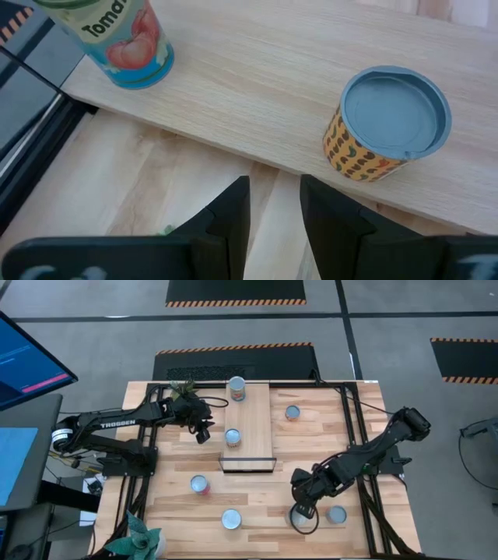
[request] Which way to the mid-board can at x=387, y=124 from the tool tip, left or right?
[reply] right
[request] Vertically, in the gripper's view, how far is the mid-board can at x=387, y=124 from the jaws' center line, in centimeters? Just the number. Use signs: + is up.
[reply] 1.3
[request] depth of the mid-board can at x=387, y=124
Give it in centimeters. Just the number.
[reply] 15.7
